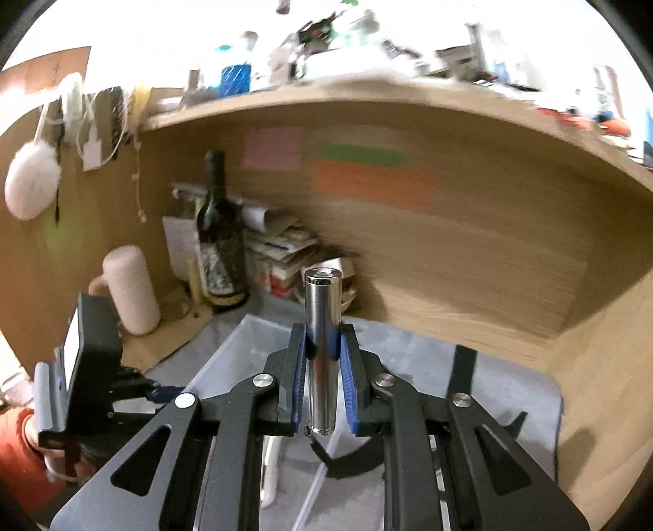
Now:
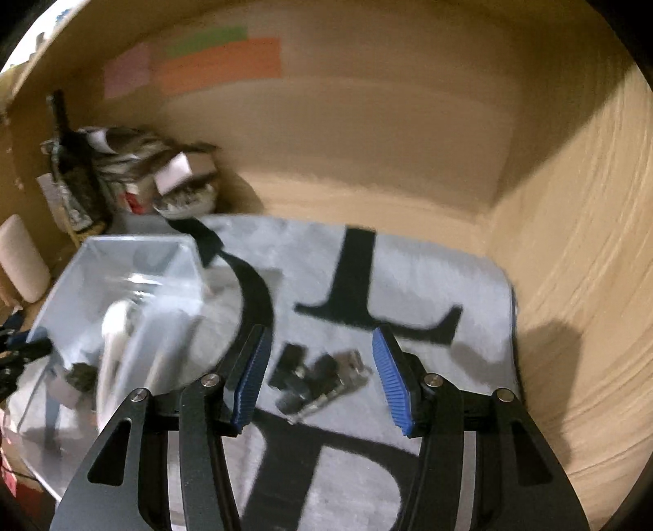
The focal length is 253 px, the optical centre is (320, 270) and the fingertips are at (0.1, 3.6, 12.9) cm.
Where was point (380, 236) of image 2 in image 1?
[479, 355]
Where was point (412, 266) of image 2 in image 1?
[499, 380]
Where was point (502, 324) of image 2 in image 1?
[551, 426]
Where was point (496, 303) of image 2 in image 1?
[550, 410]
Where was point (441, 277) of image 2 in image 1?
[517, 389]
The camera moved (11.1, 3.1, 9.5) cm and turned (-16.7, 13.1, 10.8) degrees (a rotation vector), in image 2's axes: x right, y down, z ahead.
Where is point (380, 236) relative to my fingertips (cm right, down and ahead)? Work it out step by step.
Same point in image 1: (479, 355)
Lens distortion: too large to triangulate
Depth by eye: about 31.7 cm
Right of the camera: about 7.7 cm
Down from the camera: about -4.4 cm
From the fingertips = (right, down, depth) - fingertips = (7.7, -4.4, 31.7) - (0.1, 3.6, 12.9) = (7.6, -8.0, 18.8) cm
Between the fingers? no
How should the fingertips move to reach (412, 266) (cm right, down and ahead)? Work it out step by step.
Same point in image 1: (499, 380)
Lens distortion: too large to triangulate
Depth by eye: about 28.2 cm
Right of the camera: about 10.9 cm
Down from the camera: about -0.5 cm
From the fingertips = (right, down, depth) - fingertips = (10.9, -0.5, 28.2) - (0.1, 3.6, 12.9) = (10.8, -4.1, 15.3) cm
Between the fingers? no
